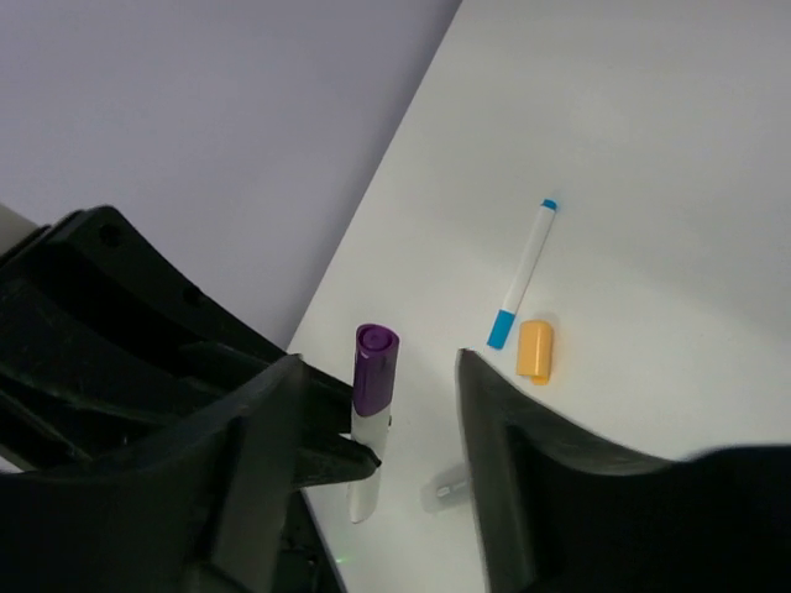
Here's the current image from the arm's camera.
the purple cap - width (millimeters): 11
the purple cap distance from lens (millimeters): 132
